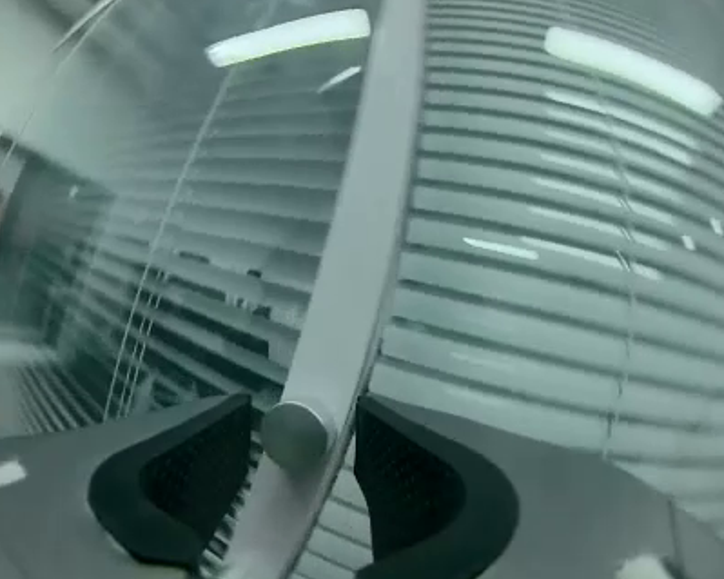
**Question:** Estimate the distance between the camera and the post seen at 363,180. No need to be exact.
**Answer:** About 15 centimeters.

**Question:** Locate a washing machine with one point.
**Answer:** I don't see the washing machine anywhere in the frame.

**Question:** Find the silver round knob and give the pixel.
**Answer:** 293,438

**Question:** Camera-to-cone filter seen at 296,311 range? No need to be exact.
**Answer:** I can't tell, because I don't see any cone filter.

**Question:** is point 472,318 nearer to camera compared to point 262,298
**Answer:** Yes

